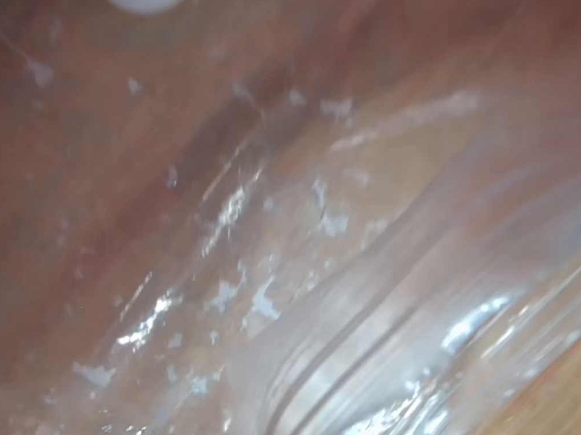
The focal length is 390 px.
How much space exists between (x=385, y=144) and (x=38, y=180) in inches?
6.80

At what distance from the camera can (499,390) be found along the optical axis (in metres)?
0.21

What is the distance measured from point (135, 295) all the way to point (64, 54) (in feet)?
0.37

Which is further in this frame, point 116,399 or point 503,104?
point 503,104

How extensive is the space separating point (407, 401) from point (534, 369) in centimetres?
7.2

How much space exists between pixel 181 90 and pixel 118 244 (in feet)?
0.25

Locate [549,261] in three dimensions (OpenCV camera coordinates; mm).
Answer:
(137, 23, 212)

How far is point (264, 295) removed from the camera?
19.5cm

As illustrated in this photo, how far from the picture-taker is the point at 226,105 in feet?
0.64

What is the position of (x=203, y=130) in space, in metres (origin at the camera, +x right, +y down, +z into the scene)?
(-0.044, -0.040, 0.194)

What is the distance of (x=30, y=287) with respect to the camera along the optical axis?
0.594 feet

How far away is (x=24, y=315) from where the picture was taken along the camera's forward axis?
0.592 feet

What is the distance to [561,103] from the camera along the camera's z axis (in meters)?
0.21

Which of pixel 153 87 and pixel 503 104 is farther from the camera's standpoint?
pixel 503 104

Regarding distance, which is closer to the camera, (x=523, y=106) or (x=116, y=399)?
(x=116, y=399)

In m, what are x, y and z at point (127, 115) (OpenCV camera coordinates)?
(-0.080, -0.046, 0.189)

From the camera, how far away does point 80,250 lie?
0.18m

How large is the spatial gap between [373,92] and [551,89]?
3.67 inches

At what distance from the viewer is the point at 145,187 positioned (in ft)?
0.62

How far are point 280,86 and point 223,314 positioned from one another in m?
0.11

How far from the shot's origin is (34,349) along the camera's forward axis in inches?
7.10
